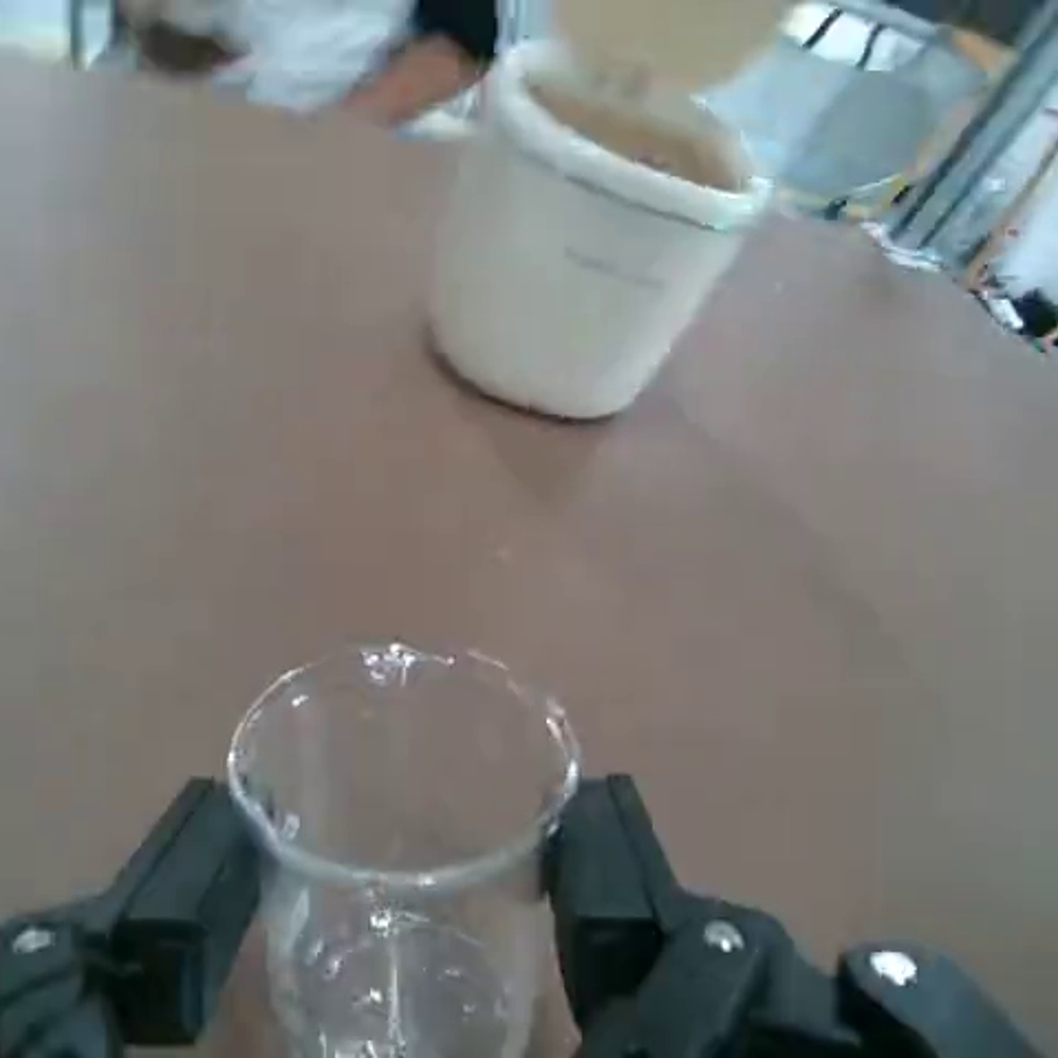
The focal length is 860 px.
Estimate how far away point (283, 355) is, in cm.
40.8
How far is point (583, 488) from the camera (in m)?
0.41
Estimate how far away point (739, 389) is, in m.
0.53
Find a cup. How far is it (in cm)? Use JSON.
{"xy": [607, 199], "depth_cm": 34.8}
